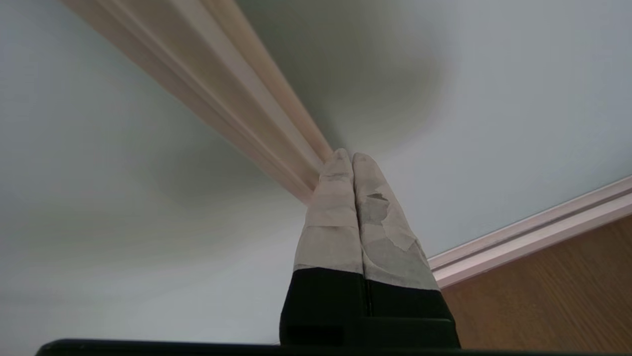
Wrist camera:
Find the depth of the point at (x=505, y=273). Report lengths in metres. 0.674
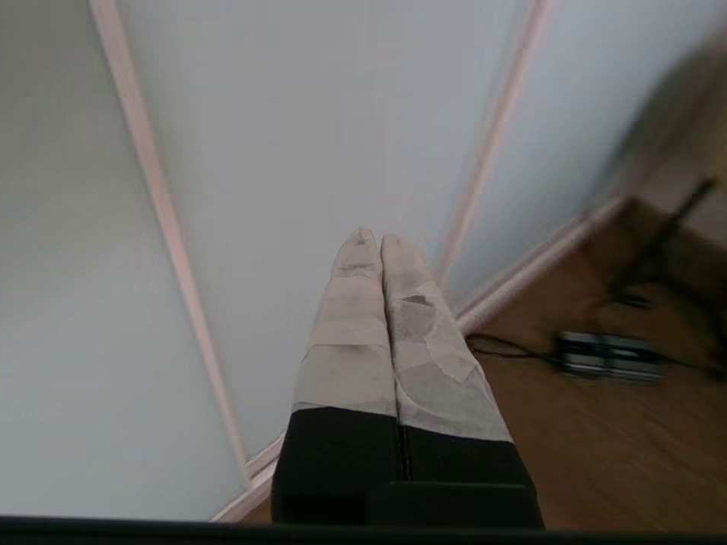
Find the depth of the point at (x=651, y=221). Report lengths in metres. 1.673
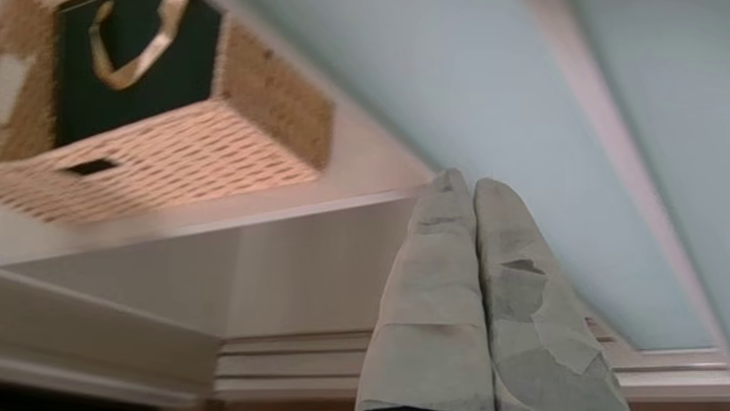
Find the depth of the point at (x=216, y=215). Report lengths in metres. 0.644
